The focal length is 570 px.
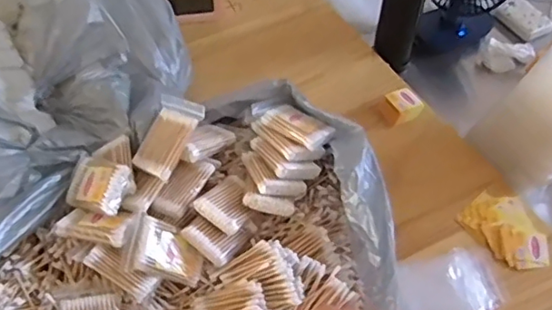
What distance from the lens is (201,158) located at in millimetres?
635

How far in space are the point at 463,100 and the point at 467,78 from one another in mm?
49

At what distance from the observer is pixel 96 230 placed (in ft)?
1.926

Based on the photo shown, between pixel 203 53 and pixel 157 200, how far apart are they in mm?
462

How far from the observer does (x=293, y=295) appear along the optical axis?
58.0cm

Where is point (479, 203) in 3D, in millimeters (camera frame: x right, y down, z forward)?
(272, 65, 766)

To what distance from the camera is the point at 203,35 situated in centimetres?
101.1

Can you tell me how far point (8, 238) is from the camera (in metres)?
0.574

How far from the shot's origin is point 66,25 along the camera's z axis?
721 millimetres

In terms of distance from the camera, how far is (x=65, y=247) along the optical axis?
24.00 inches

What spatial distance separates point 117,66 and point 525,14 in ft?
2.513

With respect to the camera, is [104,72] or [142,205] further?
[104,72]

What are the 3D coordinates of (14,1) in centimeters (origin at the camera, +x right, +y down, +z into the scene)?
(-36.8, -21.6, 80.4)

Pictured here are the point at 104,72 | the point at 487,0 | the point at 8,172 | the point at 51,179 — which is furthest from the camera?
the point at 487,0

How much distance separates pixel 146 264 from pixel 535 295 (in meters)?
0.465

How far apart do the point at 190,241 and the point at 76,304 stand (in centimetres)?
12.7

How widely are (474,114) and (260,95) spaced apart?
24.38 inches

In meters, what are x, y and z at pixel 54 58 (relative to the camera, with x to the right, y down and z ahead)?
(-0.279, -0.122, 0.720)

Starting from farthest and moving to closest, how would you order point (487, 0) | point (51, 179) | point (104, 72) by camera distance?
point (487, 0) > point (104, 72) > point (51, 179)

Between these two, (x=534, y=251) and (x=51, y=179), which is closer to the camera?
(x=51, y=179)

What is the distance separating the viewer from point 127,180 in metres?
0.610

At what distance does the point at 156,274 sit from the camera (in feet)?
1.917

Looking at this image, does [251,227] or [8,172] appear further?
[251,227]
